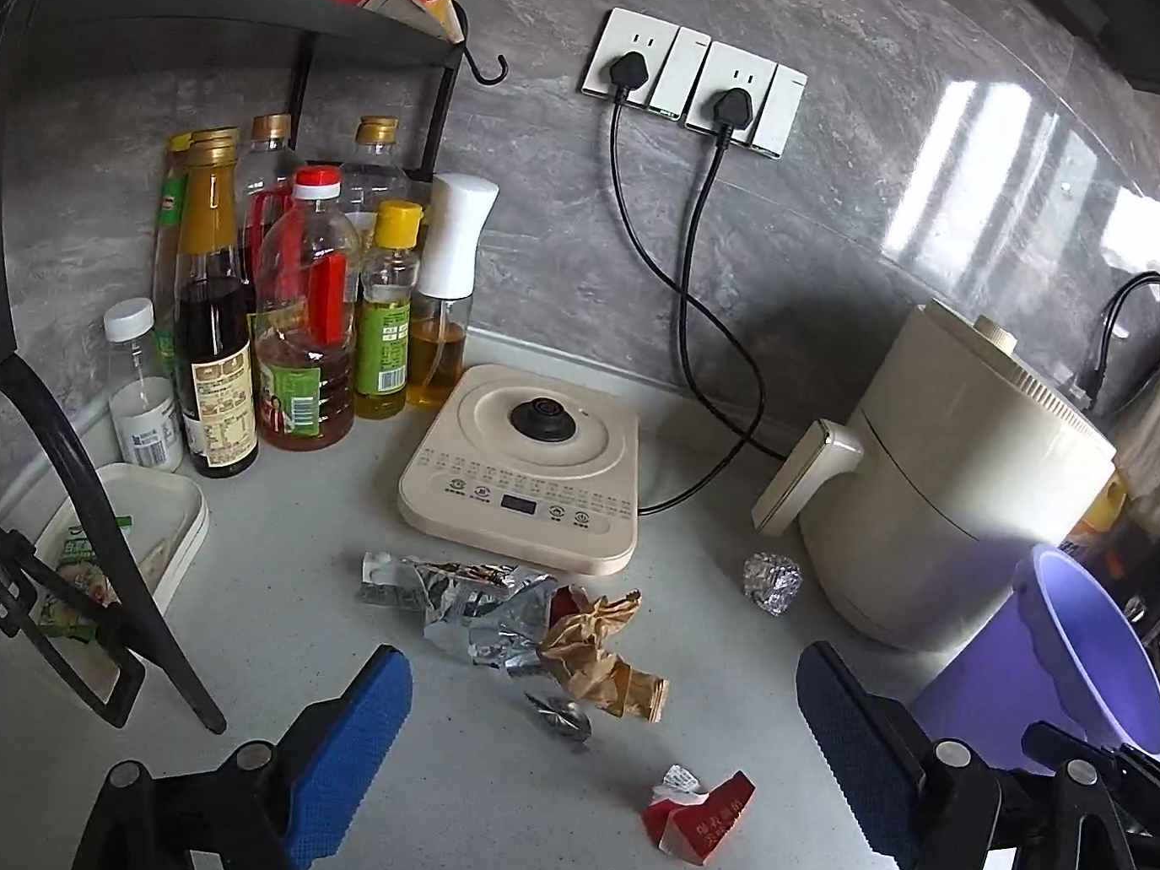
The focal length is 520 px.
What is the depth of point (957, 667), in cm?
29.7
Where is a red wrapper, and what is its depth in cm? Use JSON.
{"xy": [699, 820], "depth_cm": 23.4}
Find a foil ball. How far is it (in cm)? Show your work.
Location: (773, 580)
Edges: (756, 604), (782, 556)
Apparent size = sqrt((782 - 756)^2 + (604 - 556)^2) = 55 px
True size: about 4.1 cm
Depth = focal length * true size / apparent size = 520 * 4.1 / 55 = 38.8 cm
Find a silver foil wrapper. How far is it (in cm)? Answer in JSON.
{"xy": [476, 613], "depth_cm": 25.0}
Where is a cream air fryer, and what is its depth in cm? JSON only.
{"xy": [955, 491], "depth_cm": 29.8}
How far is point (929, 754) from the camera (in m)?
0.07
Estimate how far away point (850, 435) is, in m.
0.36
